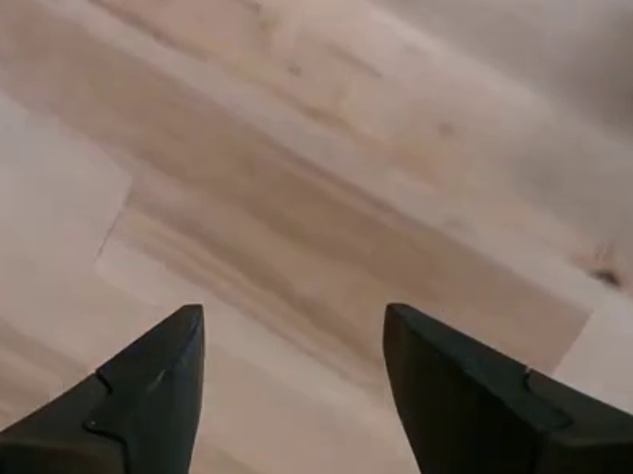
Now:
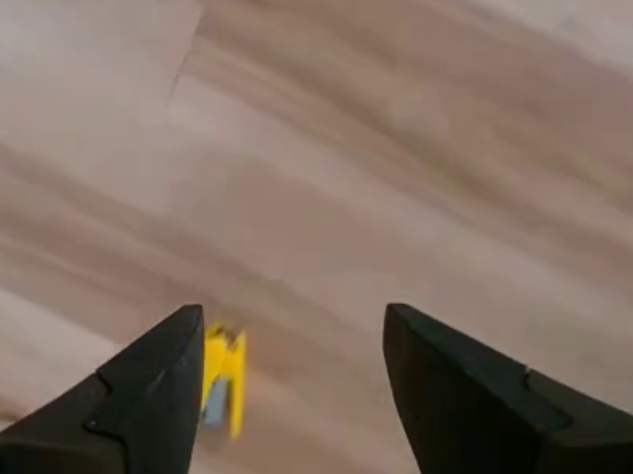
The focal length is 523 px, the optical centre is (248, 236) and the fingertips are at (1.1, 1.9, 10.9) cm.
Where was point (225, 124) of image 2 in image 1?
[147, 284]
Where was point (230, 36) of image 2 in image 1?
[157, 207]
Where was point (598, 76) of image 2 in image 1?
[480, 268]
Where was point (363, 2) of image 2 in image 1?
[278, 189]
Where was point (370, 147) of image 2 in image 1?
[278, 314]
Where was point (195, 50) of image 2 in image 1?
[123, 216]
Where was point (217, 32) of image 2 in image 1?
[146, 204]
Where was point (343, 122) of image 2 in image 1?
[254, 291]
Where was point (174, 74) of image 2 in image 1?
[103, 235]
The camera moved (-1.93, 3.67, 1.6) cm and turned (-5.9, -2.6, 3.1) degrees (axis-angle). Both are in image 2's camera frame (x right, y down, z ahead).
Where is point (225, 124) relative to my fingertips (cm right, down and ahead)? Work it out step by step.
Match in image 1: (147, 284)
Lens distortion: small
Without the rotation = (147, 284) rotated by (5.9, 2.6, -3.1) degrees = (173, 235)
Shift in y = 235 - 124 = 111 px
Pixels from centre = 235 - 236 = -1 px
Depth = (focal length * move down - pixels from centre * move ahead) / shift = (523 * 3.67 - (-1) * 1.6) / 111 = (1919.41 - (-1.6)) / 111 = 1921.01 / 111 = 17.3 cm
Right of the camera = (x - centre x) * depth / focal length = (225 - 248) * 17.3 / 523 = -0.8 cm
Down from the camera = (y - centre y) * depth / focal length = (124 - 236) * 17.3 / 523 = -3.7 cm
Offset = (right, down, depth) - fingertips = (-0.8, -3.7, 17.3) - (1.1, 1.9, 10.9) = (-1.9, -5.6, 6.4) cm
Between the fingers? no
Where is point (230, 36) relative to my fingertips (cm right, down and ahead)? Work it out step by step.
Match in image 1: (157, 207)
Lens distortion: small
Without the rotation = (157, 207) rotated by (5.9, 2.6, -3.1) degrees = (178, 157)
Shift in y = 157 - 36 = 121 px
Pixels from centre = 157 - 236 = -79 px
Depth = (focal length * move down - pixels from centre * move ahead) / shift = (523 * 3.67 - (-79) * 1.6) / 121 = (1919.41 - (-126.4)) / 121 = 2045.81 / 121 = 16.9 cm
Right of the camera = (x - centre x) * depth / focal length = (230 - 248) * 16.9 / 523 = -0.6 cm
Down from the camera = (y - centre y) * depth / focal length = (36 - 236) * 16.9 / 523 = -6.5 cm
Offset = (right, down, depth) - fingertips = (-0.6, -6.5, 16.9) - (1.1, 1.9, 10.9) = (-1.7, -8.4, 6.0) cm
Between the fingers? no
